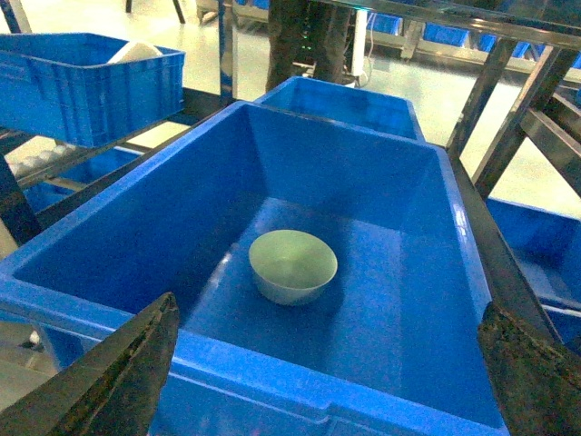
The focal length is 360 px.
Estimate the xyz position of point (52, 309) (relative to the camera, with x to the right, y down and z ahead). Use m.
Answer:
(-0.156, 0.053, 0.229)

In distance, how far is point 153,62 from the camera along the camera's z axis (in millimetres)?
901

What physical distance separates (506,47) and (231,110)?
1.931ft

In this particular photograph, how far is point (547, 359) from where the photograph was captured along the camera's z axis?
0.077 meters

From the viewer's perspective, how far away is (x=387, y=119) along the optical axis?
109.1 cm

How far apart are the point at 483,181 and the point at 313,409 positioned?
91.0 centimetres

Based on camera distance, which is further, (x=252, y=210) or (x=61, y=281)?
(x=252, y=210)

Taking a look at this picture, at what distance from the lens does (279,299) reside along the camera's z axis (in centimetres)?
48.8

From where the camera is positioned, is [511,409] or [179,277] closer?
[511,409]

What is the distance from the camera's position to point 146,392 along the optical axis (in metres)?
0.086

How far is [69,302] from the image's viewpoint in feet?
0.771

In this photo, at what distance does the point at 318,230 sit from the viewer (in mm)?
662

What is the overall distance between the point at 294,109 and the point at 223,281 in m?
0.720

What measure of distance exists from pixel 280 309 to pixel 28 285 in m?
0.308

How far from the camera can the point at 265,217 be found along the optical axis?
66.9 cm

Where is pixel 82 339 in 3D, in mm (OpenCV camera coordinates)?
(-146, 76, 244)

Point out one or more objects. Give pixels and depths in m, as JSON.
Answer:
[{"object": "big blue crate", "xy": [436, 236], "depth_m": 0.458}, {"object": "green bowl", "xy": [292, 265], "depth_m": 0.569}]

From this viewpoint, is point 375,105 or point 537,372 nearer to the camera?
point 537,372
